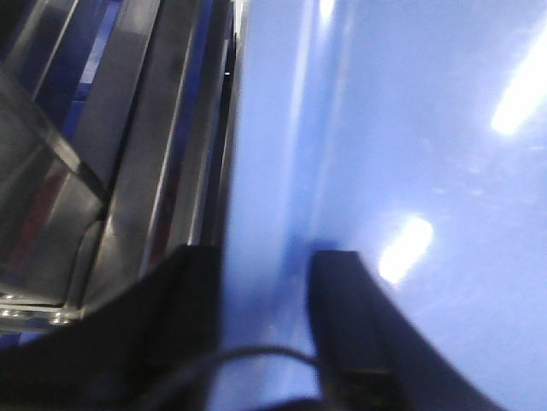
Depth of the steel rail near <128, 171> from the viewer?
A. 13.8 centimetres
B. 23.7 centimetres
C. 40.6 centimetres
B. 23.7 centimetres
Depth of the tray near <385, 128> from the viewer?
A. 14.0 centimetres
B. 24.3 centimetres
A. 14.0 centimetres
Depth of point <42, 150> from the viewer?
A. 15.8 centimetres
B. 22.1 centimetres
A. 15.8 centimetres
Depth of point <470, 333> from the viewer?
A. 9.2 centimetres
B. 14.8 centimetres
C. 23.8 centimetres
B. 14.8 centimetres
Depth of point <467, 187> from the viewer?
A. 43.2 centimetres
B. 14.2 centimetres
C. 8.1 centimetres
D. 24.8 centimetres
B. 14.2 centimetres
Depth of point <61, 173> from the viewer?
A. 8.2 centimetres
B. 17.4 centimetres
B. 17.4 centimetres
